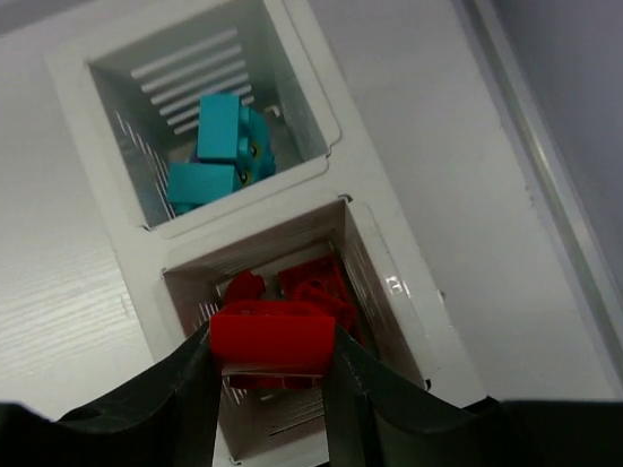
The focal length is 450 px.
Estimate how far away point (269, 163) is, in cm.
25.5
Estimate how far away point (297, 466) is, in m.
0.155
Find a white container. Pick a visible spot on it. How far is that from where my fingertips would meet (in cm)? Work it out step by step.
Where the fingertips would meet: pixel (270, 332), depth ≈ 14.9 cm
White container: pixel (132, 78), depth ≈ 19.6 cm
Ahead = object depth - fingertip depth = 19.6 - 14.9 = 4.7 cm
Right of the fingertips ≈ -6.1 cm
Down from the fingertips ≈ -10.5 cm
Distance = √(ahead² + right² + down²) = √(4.7² + (-6.1)² + (-10.5)²) = 13.0 cm
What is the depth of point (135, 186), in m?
0.174
